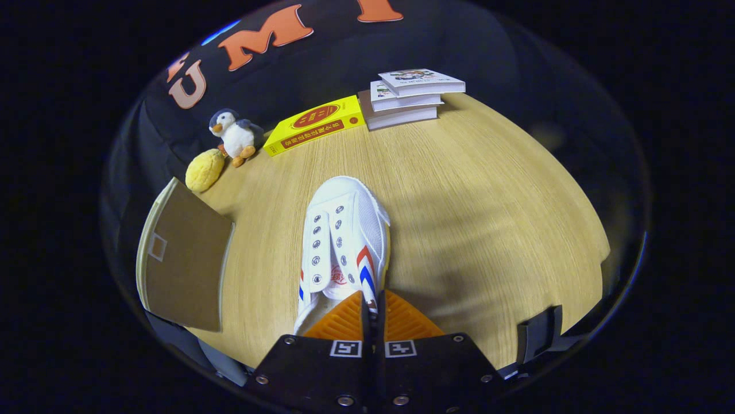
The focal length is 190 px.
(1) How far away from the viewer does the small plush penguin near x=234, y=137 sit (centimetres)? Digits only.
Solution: 39.5
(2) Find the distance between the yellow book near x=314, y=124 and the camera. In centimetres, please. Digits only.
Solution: 37.9
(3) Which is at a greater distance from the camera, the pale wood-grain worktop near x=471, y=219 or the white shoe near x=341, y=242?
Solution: pale wood-grain worktop
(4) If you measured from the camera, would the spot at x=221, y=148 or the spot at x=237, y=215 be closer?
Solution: spot at x=237, y=215
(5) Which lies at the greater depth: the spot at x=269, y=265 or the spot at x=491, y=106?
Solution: spot at x=491, y=106
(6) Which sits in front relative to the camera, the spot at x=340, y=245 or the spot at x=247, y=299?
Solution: spot at x=340, y=245
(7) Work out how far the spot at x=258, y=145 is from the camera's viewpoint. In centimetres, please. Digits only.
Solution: 47.2
